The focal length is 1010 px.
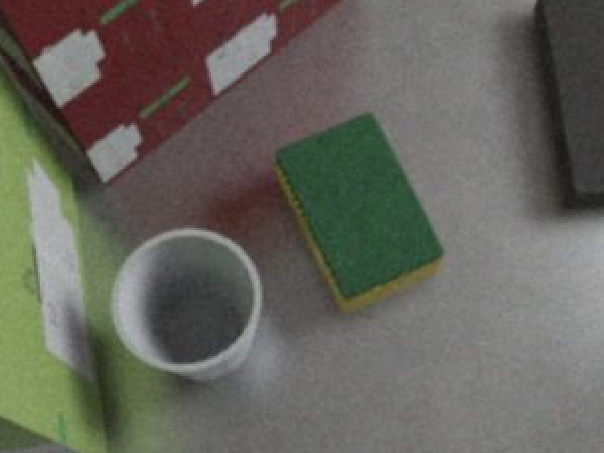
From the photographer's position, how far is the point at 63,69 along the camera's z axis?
43.9 cm

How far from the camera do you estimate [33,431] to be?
15.16 inches

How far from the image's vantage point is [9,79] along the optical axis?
451 mm

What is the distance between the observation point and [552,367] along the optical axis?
1.700 ft

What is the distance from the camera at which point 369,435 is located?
510mm

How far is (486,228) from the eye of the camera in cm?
54.3

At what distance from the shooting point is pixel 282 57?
0.579m

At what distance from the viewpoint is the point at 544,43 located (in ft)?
1.846

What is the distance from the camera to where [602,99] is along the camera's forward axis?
0.542m
